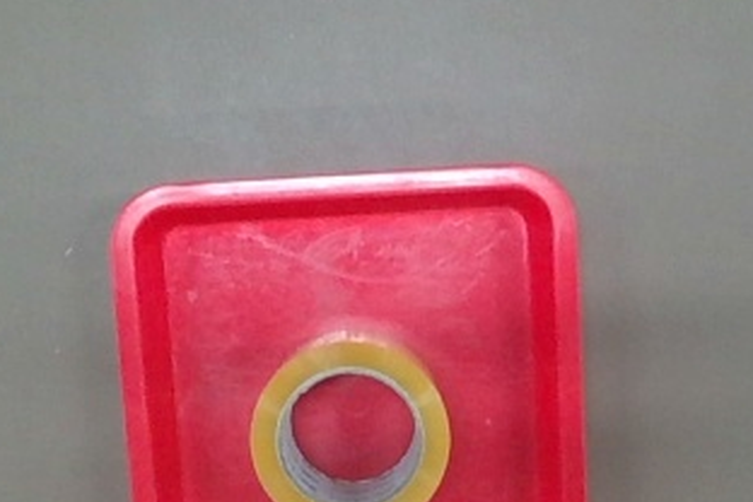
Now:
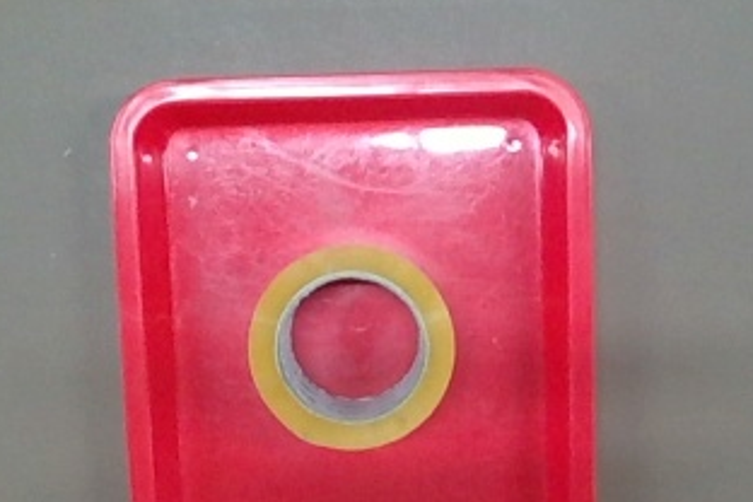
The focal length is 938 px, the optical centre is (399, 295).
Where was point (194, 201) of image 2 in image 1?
[193, 295]
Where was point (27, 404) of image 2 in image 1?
[37, 495]
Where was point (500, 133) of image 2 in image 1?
[490, 222]
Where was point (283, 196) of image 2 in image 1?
[279, 289]
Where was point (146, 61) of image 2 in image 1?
[143, 162]
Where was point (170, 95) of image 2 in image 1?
[167, 197]
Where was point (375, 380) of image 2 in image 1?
[374, 462]
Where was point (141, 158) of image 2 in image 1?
[140, 257]
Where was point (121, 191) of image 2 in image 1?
[122, 290]
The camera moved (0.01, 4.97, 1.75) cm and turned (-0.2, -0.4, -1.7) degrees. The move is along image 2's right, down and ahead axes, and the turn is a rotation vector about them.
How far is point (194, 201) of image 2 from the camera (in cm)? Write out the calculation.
In image 1: (193, 295)
Lens distortion: small
With the camera's turn undone = (193, 295) rotated by (0.2, 0.4, 1.7) degrees = (200, 286)
Disparity in y = 286 - 201 = 85 px
Pixels from centre = 286 - 295 = -9 px
Depth = (focal length * move down - pixels from centre * move ahead) / disparity = (938 * 4.97 - (-9) * 1.75) / 85 = (4661.86 - (-15.75)) / 85 = 4677.61 / 85 = 55.0 cm
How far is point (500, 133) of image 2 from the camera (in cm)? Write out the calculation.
In image 1: (490, 222)
Lens distortion: small
With the camera's turn undone = (490, 222) rotated by (0.2, 0.4, 1.7) degrees = (499, 221)
Disparity in y = 221 - 133 = 88 px
Pixels from centre = 221 - 295 = -74 px
Depth = (focal length * move down - pixels from centre * move ahead) / disparity = (938 * 4.97 - (-74) * 1.75) / 88 = (4661.86 - (-129.5)) / 88 = 4791.36 / 88 = 54.4 cm
